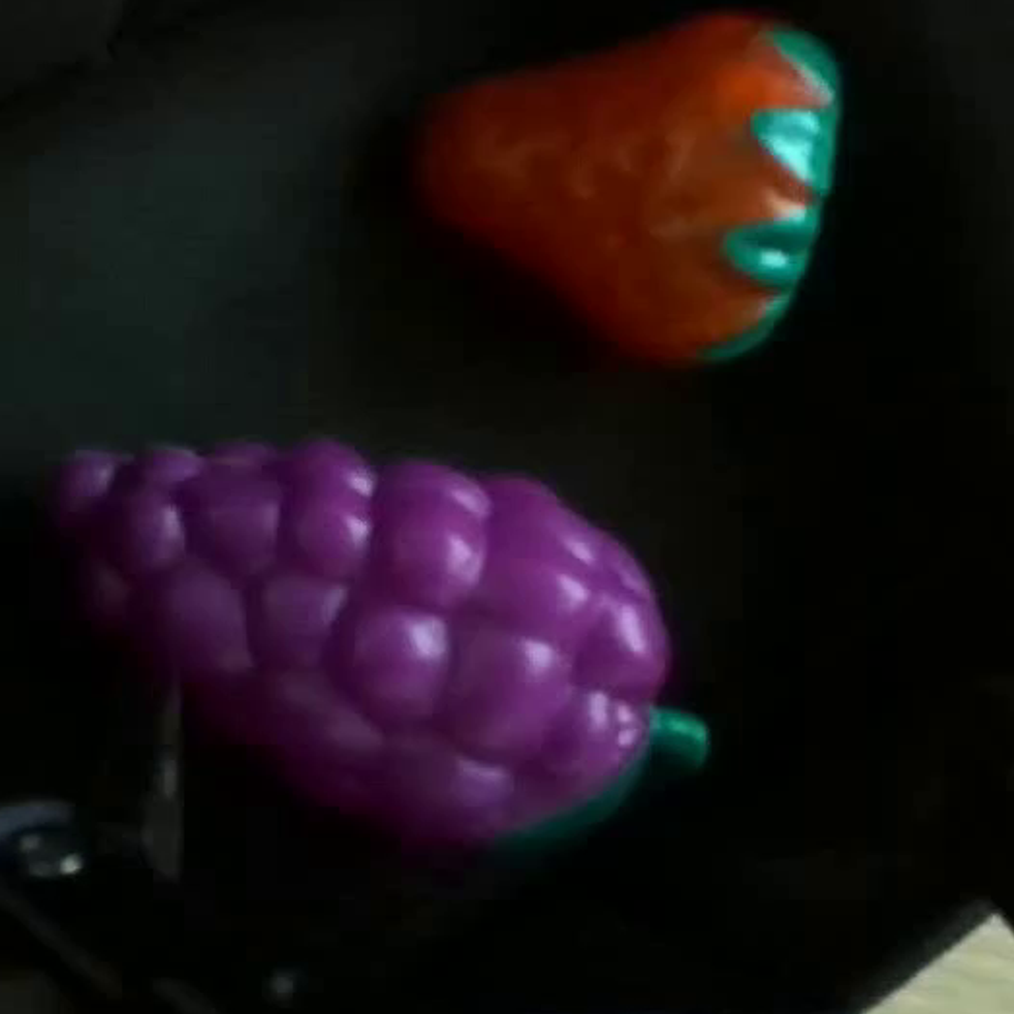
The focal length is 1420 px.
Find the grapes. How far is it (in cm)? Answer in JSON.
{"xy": [384, 638], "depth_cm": 15.7}
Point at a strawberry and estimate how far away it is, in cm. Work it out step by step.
Location: (619, 194)
Edges: (492, 252), (833, 149)
Size in pixels = √((833 − 492)² + (252 − 149)²) = 356 px
Physical size ≈ 4.6 cm
Depth = focal length × physical size ÷ size in pixels = 1420 × 4.6 ÷ 356 = 18.3 cm
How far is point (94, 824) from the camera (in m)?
0.12
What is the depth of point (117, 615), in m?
0.16
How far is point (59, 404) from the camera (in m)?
0.18
